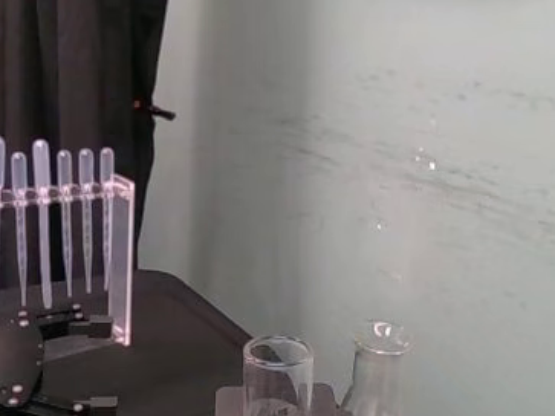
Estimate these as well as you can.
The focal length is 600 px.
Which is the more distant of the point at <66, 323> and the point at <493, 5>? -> The point at <493, 5>, I'd say.
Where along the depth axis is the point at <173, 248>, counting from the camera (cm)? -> Around 154.5 cm.
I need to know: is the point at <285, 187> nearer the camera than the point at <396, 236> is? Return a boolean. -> false
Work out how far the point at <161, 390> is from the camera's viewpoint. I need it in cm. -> Close to 60.7 cm.
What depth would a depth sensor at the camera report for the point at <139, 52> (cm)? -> The depth is 118.9 cm.
